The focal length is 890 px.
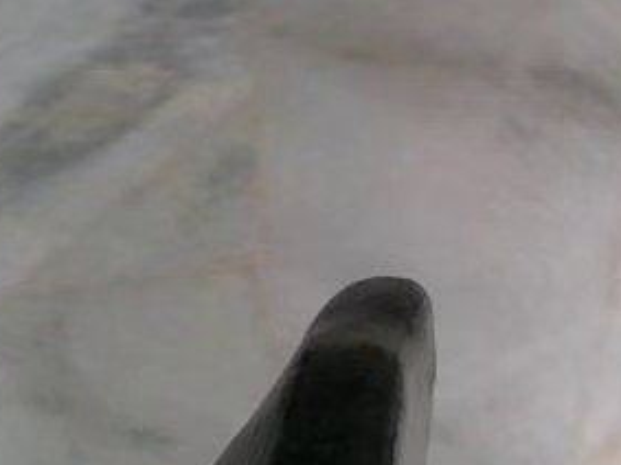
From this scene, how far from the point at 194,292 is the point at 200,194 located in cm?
7.6

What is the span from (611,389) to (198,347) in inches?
12.17

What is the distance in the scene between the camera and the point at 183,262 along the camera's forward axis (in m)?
0.70

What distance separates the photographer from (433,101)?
67.8cm

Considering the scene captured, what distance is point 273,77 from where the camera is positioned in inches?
27.92

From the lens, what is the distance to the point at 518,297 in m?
0.64

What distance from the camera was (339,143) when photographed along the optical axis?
689 mm

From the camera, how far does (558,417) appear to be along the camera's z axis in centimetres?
62.6

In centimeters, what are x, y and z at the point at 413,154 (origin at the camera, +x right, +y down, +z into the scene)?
(7.7, -5.8, 67.6)

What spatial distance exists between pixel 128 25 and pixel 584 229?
1.297ft

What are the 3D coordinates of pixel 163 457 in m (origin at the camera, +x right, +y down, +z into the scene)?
(-0.111, 0.170, 0.680)

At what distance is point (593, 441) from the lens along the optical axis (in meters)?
0.62

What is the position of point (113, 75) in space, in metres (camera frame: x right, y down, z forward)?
(-0.155, -0.123, 0.742)

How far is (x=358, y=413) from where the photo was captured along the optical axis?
0.07 meters

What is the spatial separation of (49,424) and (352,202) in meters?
0.29

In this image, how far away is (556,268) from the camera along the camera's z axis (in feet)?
2.10

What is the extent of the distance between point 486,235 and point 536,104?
106 millimetres

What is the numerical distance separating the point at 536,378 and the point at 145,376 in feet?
0.96
